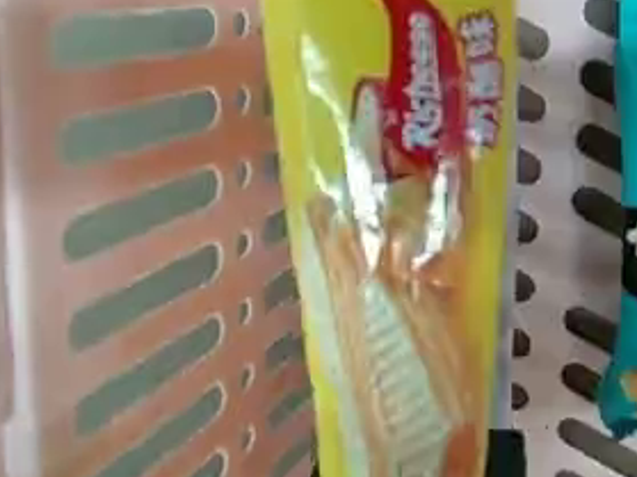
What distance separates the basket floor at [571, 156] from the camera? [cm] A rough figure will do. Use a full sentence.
From where the picture was taken, the basket floor at [571, 156] is about 24 cm away.
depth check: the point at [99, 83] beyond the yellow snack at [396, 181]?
Yes
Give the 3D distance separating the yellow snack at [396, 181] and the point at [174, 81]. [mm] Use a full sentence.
The Euclidean distance from the yellow snack at [396, 181] to the point at [174, 81] measures 86 mm.
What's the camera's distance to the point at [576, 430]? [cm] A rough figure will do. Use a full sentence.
Seen from the camera, the point at [576, 430] lies at a depth of 27 cm.
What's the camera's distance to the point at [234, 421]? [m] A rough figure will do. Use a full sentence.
The range from the camera to the point at [234, 421] is 0.22 m.
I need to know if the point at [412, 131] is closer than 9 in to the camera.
Yes
